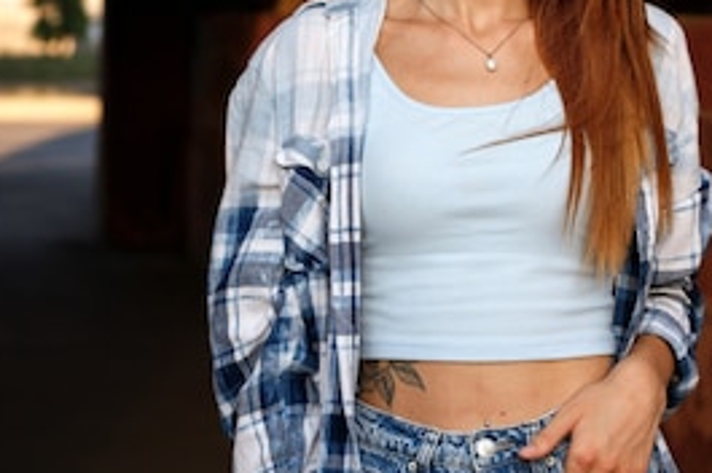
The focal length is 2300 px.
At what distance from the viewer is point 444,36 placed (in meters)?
2.32

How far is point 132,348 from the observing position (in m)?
10.1

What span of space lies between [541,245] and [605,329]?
12cm

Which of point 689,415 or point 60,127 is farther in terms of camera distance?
point 60,127

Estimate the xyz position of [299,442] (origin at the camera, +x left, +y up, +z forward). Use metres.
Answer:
(0.05, -0.20, 2.22)

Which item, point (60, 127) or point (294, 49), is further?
point (60, 127)

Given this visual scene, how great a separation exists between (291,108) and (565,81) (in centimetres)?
27

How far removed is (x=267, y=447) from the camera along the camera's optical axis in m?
2.22

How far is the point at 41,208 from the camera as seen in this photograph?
17242 millimetres

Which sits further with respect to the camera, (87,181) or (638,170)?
(87,181)

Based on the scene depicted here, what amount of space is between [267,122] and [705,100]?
10.6ft

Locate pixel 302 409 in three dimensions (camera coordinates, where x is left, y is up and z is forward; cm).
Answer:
(5, -17, 223)

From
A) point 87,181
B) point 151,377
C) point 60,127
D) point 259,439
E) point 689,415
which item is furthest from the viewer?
point 60,127

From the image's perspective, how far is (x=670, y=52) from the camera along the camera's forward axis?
2.34 meters

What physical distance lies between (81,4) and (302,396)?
4876cm

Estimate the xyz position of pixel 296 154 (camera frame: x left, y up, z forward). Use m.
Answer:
(0.06, 0.08, 2.23)

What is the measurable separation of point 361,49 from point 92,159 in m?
20.6

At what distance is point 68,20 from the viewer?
49.1 metres

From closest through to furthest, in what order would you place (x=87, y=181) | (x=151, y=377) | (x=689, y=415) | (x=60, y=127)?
(x=689, y=415) < (x=151, y=377) < (x=87, y=181) < (x=60, y=127)

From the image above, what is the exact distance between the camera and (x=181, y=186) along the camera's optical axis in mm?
14158

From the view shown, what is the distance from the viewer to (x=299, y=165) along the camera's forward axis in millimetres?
2227

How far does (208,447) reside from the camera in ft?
25.6

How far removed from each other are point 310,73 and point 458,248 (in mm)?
224
